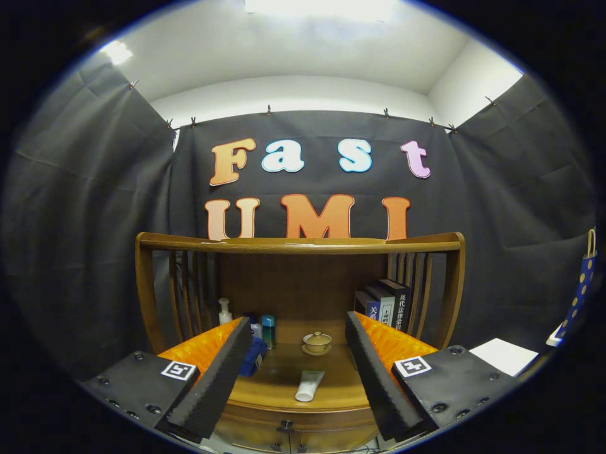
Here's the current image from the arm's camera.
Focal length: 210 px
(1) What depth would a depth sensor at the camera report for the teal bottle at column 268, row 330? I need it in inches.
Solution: 23.3
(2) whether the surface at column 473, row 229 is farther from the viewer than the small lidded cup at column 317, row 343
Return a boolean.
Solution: true
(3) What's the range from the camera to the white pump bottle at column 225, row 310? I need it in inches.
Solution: 24.4
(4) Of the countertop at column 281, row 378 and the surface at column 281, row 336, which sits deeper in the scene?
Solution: surface at column 281, row 336
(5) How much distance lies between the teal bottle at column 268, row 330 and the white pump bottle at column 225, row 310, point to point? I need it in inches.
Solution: 6.7
